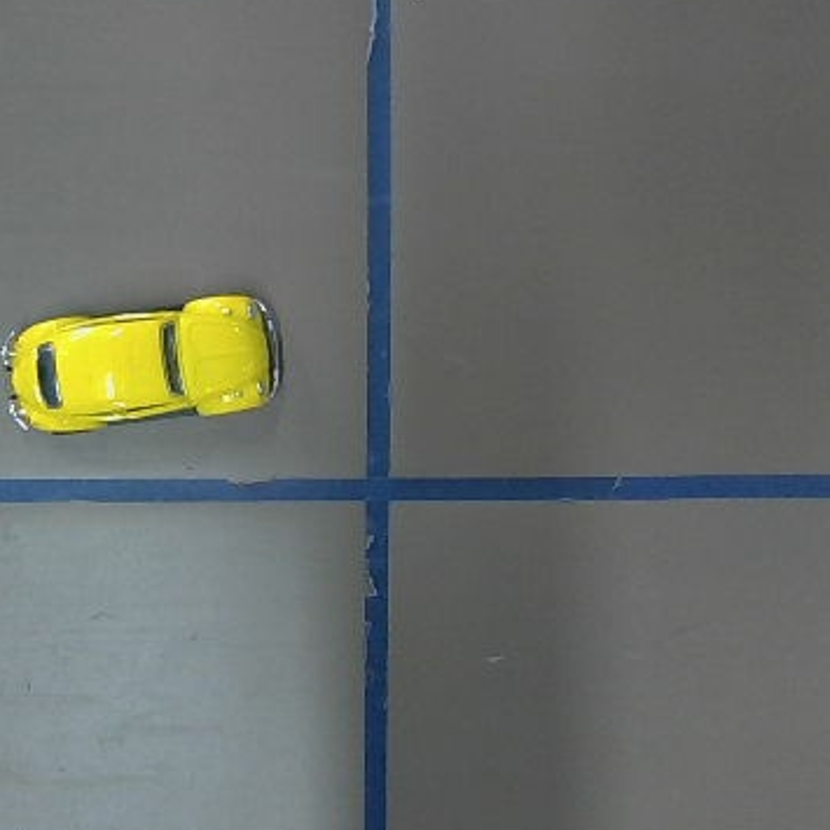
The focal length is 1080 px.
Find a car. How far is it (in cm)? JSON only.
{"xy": [206, 356], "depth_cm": 43.0}
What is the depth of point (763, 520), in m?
0.461
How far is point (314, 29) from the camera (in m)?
0.445
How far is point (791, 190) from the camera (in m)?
0.447
